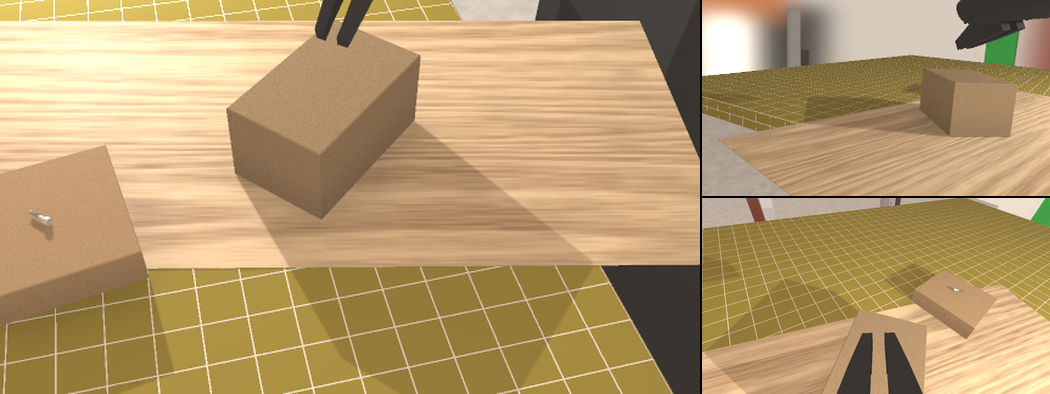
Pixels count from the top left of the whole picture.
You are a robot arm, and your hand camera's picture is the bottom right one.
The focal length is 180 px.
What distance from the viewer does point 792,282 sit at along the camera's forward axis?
332 millimetres

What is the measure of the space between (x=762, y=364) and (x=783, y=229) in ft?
1.304

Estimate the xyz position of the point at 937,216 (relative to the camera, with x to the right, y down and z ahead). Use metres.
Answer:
(0.236, -0.305, 0.681)

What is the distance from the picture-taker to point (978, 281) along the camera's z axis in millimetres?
389

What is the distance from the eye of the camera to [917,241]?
1.670 ft

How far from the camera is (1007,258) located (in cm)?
48.3

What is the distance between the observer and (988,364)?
0.245 metres

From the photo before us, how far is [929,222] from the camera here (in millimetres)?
627

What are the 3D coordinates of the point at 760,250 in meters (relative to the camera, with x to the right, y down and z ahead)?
(-0.262, -0.103, 0.401)

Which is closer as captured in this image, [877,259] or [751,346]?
[751,346]

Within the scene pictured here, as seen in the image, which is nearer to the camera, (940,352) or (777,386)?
(777,386)

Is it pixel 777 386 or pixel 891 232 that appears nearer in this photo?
pixel 777 386

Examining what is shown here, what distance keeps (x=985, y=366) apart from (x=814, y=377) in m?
0.225

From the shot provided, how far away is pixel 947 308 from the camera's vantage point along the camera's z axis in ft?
0.903

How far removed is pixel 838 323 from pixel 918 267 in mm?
232

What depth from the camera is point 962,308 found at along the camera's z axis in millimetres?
278

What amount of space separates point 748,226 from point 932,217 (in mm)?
600
